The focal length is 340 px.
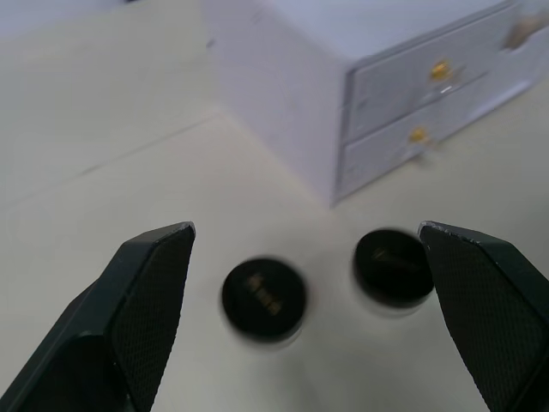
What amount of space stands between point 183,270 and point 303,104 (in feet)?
0.542

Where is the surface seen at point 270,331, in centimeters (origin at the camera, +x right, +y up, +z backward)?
(-0.3, -6.7, -17.7)

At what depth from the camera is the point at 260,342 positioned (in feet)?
0.584

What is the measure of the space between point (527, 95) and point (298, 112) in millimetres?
272

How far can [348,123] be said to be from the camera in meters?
0.204

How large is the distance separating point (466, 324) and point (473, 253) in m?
0.017

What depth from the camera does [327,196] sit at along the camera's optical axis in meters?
0.259

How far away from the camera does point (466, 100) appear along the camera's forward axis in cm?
26.7

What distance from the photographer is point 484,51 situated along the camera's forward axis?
23.7cm

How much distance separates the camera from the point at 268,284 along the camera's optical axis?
0.198m

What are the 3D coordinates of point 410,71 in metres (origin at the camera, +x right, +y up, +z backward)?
(0.082, 0.081, -0.203)

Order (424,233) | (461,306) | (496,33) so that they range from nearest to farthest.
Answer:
1. (461,306)
2. (424,233)
3. (496,33)

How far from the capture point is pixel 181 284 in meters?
0.088

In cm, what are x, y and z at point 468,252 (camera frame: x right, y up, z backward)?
(4.5, -1.1, -7.7)

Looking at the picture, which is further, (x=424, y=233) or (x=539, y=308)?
(x=424, y=233)

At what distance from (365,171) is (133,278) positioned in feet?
0.698

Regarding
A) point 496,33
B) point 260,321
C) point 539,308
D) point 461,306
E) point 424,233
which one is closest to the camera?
point 539,308

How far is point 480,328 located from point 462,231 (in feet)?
0.080

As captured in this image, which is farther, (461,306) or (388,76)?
(388,76)

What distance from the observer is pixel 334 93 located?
193mm

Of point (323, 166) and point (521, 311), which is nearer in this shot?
point (521, 311)

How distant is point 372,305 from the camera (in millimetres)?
201
